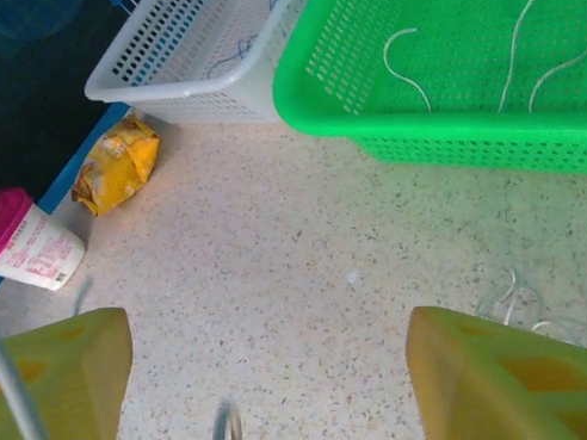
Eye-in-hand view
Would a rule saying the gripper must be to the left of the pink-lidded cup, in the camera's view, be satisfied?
No

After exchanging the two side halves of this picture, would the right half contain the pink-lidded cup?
Yes

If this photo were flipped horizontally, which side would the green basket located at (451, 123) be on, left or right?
Left

